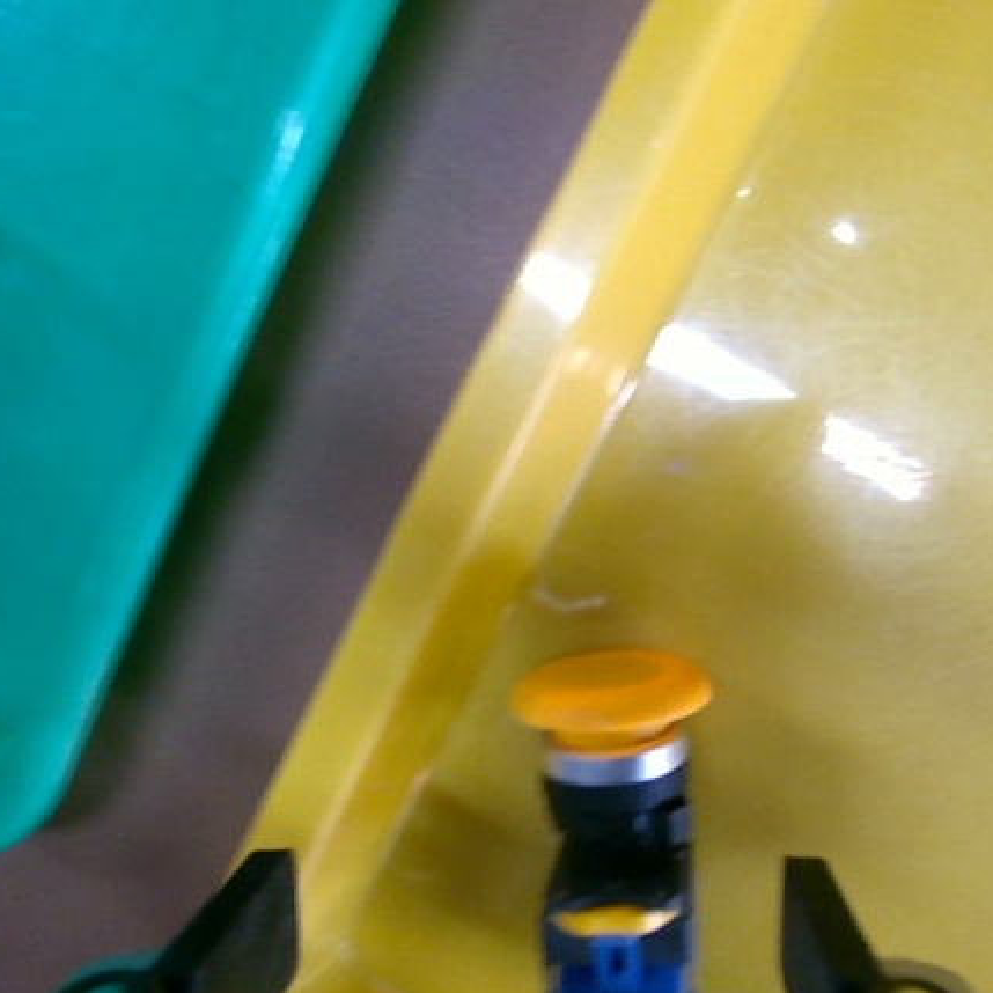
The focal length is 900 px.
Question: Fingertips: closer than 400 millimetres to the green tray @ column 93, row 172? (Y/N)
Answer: Y

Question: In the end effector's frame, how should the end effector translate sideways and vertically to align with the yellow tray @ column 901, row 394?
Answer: 7.0 centimetres right; 9.0 centimetres up

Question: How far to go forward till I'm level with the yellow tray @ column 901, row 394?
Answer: 2.5 centimetres

